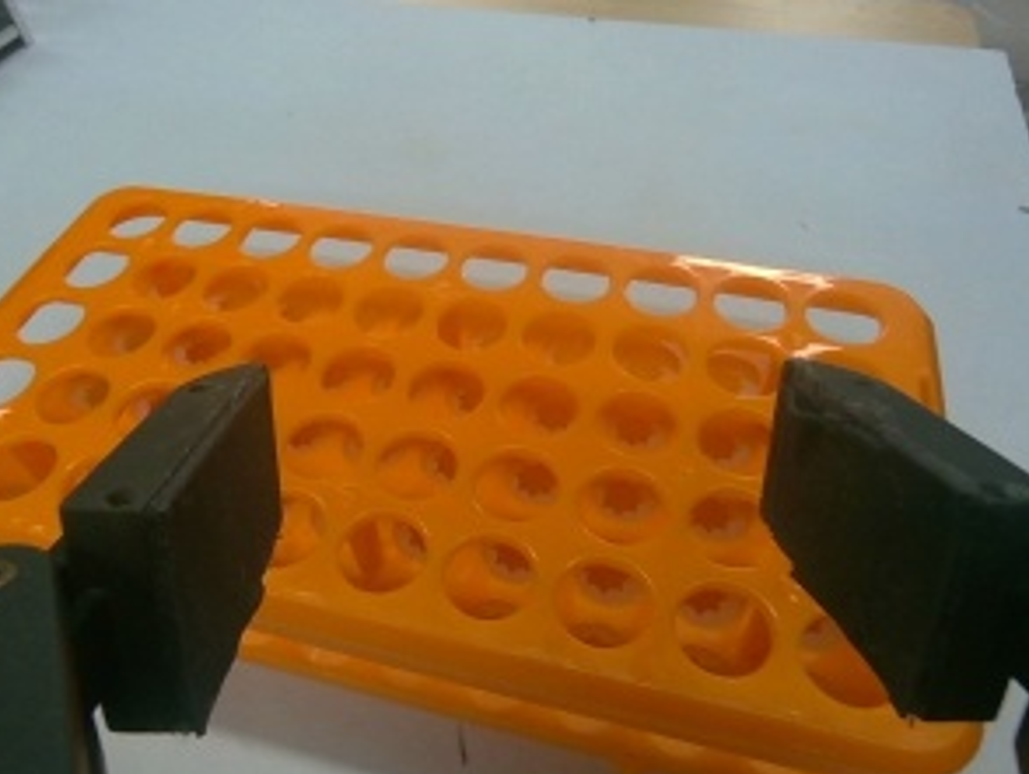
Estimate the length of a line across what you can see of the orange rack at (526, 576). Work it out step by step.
Real size ≈ 12.4 cm
Edges: (395, 695), (496, 234)
Size in the image = √((496 − 395)² + (695 − 234)²) = 472 px
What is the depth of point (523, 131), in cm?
33.5
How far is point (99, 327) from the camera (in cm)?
20.2
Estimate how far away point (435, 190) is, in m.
0.311
